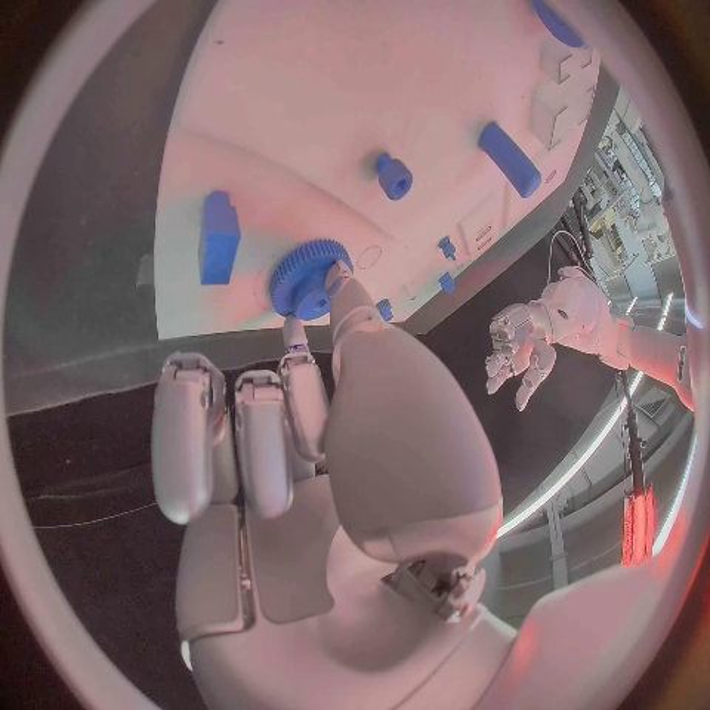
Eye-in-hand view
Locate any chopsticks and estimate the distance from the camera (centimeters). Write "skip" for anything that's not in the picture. skip
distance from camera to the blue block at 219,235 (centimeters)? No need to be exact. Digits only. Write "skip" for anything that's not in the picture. 5
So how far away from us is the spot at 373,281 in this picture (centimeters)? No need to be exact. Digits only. 20
